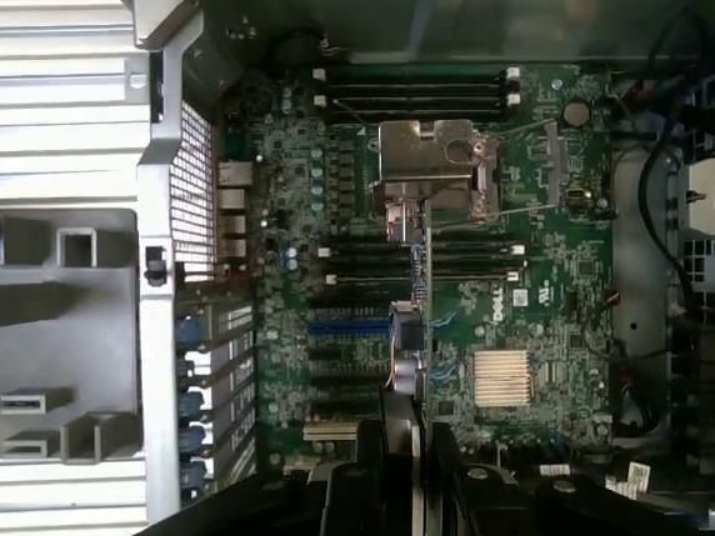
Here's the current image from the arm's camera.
Query: Which is the more distant of the surface at 655,525 and the surface at 223,460? Tell me briefly.
Result: The surface at 223,460, I'd say.
Query: camera distance: the surface at 288,73 less than the surface at 153,19?
Result: No
Query: Estimate how far the motherboard @ 530,291 lies from the surface at 58,290 in the physical scene. Tell me briefly.
Result: Around 38.1 cm.
Query: How far from the camera would you say the motherboard @ 530,291 is? Tell me briefly.
Result: The motherboard @ 530,291 sits about 38.4 cm away.
Query: I want to know how far the surface at 273,322 is from the camera. Tell me briefly.
Result: That's 39.0 cm.
Query: Based on this photo, what's the distance between the surface at 338,284 and the surface at 223,460? Tell me briefly.
Result: Roughly 15.3 cm in a straight line.
Query: Camera-to-surface at 338,284 range? Tell me briefly.
Result: I'd estimate 38.7 cm.
Query: How far off is the surface at 153,19 from the surface at 655,525? Tell me briefly.
Result: Around 27.7 cm.
